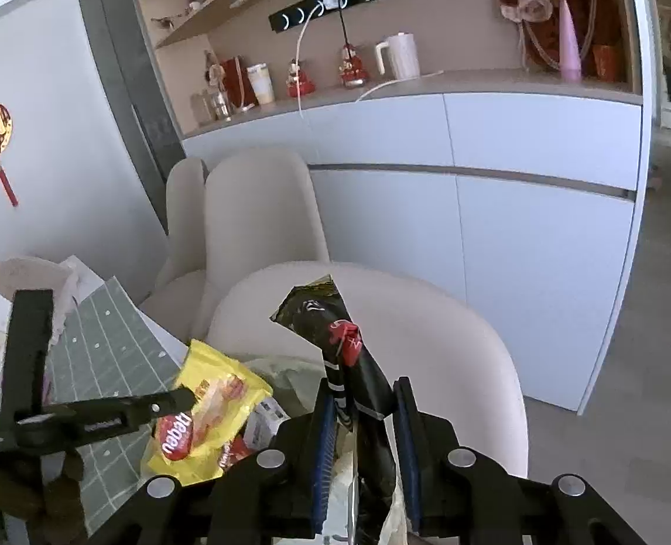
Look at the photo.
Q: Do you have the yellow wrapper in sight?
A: yes
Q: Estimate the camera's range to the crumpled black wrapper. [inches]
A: 4.3 in
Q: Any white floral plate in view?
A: no
